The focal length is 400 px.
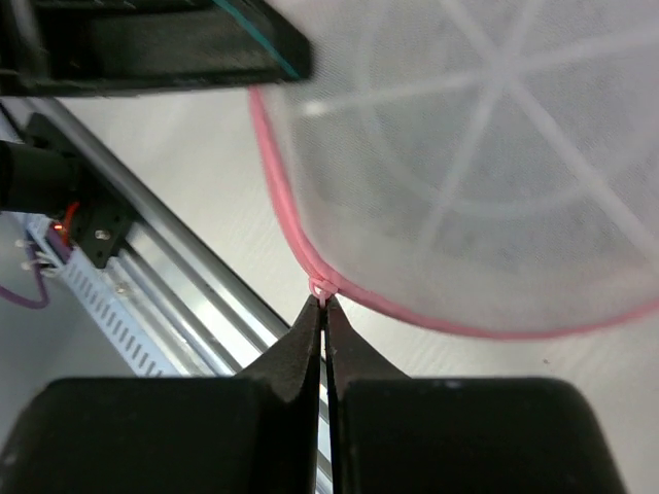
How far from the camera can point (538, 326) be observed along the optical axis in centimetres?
21.8

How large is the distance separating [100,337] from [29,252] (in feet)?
0.476

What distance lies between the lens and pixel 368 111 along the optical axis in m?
0.243

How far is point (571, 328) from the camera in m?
0.210

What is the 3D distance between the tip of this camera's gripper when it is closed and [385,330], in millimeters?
116

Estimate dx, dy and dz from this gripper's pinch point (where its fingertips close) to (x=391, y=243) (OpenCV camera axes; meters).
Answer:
(0.041, -0.024, 0.097)

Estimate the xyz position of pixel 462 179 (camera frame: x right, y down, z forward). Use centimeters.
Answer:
(7.9, -4.0, 23.6)

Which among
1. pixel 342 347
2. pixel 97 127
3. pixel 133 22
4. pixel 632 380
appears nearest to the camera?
pixel 342 347

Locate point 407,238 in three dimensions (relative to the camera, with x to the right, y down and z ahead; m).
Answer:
(0.048, -0.006, 0.245)

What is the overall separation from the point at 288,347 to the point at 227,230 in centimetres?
23.1

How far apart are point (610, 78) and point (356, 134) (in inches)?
5.26

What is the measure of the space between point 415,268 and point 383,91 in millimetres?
108

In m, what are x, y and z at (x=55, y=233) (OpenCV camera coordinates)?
(-0.283, -0.016, 0.414)

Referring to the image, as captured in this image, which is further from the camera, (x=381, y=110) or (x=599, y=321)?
(x=381, y=110)

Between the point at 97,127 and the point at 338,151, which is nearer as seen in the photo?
the point at 338,151

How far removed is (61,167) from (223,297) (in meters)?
0.208

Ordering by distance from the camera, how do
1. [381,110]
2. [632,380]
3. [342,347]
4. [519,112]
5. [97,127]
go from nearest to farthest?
[342,347] → [632,380] → [519,112] → [381,110] → [97,127]

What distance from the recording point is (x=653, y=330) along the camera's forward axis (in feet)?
0.631

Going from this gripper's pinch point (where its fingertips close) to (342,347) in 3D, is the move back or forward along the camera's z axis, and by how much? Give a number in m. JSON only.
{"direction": "back", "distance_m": 0.054}

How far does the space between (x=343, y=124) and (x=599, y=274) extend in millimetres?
163

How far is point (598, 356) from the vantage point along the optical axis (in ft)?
0.663

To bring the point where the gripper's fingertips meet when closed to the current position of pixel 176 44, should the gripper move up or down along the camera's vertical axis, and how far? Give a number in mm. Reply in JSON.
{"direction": "up", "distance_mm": 84}

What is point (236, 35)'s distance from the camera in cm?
12.3

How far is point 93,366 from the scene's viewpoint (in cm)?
38.5

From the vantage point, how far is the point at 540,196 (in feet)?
0.726

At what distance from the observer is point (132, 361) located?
35.8cm

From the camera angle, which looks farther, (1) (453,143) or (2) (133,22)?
(1) (453,143)
